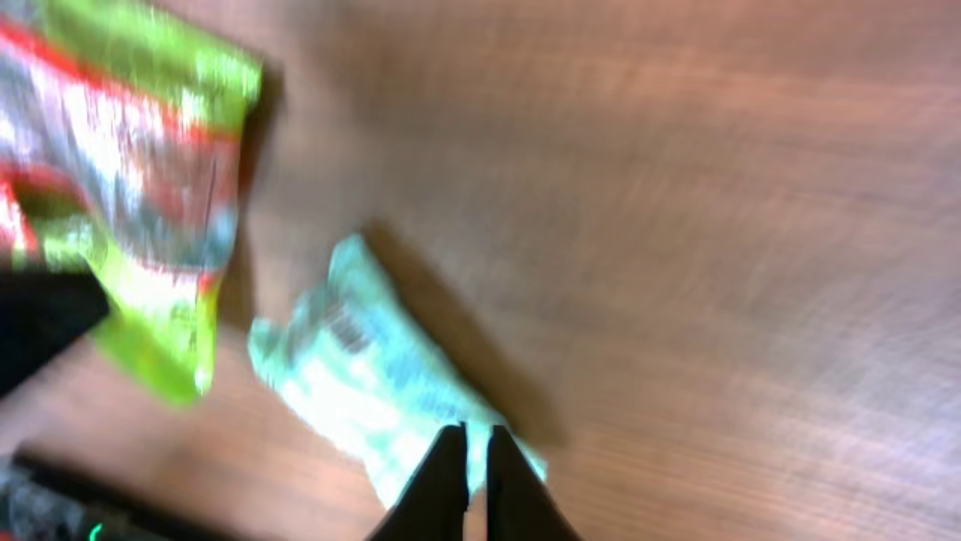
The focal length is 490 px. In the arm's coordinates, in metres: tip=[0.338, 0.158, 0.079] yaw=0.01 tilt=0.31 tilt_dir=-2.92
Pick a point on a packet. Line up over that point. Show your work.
Packet: at (361, 376)
Going straight down, the gripper lands at: (553, 252)
Gap right in the image ≈ -0.071 m
Gap up in the image ≈ -0.057 m
Image right, in the arm's axes = (cos(yaw), sin(yaw)) = (cos(0.01), sin(0.01)) = (1.000, 0.010)
Image up, in the arm's axes = (-sin(yaw), cos(yaw)) = (-0.010, 1.000)
Move = gap right · image right + gap up · image up = -0.071 · (1.000, 0.010) + (-0.057) · (-0.010, 1.000) = (-0.070, -0.058) m
New position = tip + move = (0.338, 0.158) + (-0.070, -0.058) = (0.268, 0.100) m
Length of the move = √((-0.070)² + (-0.058)²) = 0.091 m
Lined up already (within 0.02 m)? 0.091 ≥ 0.02, so no
